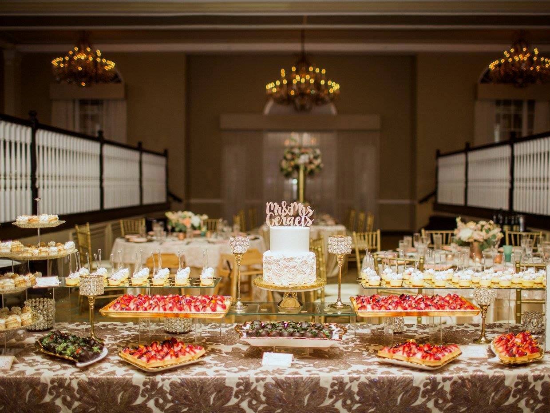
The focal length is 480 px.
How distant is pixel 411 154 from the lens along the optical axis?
469 inches

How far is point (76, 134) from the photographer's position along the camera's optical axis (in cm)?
648

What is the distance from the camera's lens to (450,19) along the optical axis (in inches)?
337

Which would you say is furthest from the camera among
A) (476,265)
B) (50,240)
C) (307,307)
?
(50,240)

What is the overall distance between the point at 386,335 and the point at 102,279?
155 centimetres

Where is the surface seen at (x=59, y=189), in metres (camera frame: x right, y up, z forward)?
(-2.65, 0.21, 6.00)

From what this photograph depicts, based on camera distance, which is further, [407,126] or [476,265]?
[407,126]

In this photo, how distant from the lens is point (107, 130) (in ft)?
38.5

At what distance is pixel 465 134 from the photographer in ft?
37.2

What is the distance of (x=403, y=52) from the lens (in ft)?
37.3

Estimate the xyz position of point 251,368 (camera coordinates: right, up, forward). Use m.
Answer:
(-0.11, -0.76, 2.27)

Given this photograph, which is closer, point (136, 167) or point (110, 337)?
point (110, 337)

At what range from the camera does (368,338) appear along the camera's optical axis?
270 centimetres

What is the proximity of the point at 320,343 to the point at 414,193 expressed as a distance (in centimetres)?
983

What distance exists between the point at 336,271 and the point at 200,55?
6808 mm

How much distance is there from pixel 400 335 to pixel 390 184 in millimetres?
9644

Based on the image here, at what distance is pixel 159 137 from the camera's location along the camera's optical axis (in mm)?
11555

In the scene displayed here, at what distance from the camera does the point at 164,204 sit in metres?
10.7

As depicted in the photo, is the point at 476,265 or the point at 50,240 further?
the point at 50,240

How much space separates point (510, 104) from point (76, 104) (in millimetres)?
10516

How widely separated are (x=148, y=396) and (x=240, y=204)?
10.1m

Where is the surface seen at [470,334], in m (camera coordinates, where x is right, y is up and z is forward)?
(1.13, -0.74, 2.76)

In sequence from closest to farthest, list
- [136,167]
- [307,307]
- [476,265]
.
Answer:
[307,307], [476,265], [136,167]
